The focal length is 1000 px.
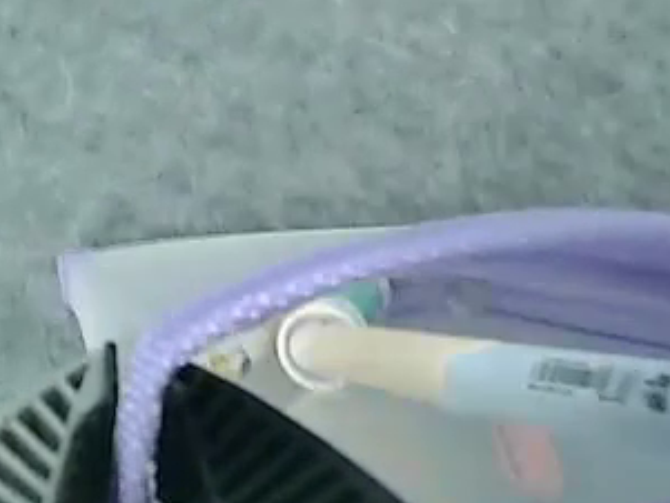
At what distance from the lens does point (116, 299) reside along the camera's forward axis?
0.29m

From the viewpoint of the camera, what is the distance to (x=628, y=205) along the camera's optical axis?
329 mm

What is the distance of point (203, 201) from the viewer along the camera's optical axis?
307 millimetres

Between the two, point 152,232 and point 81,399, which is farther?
point 152,232

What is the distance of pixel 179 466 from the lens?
0.370 ft

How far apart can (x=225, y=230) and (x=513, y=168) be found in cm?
9.3

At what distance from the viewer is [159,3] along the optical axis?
318mm

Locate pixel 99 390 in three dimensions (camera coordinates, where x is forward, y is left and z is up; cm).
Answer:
(12.0, 2.8, -1.7)

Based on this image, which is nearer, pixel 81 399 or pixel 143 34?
pixel 81 399

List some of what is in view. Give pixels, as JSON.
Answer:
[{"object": "white pen", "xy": [564, 390]}]

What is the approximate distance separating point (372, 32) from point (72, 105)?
0.10m

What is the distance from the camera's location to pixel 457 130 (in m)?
0.33

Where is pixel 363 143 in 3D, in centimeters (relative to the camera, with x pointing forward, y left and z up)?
(31.9, -0.9, 3.4)

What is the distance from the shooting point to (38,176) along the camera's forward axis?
300 millimetres

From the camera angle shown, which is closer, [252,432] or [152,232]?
[252,432]

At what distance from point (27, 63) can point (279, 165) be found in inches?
3.39

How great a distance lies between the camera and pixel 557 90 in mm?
334

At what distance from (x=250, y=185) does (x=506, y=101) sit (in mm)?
87
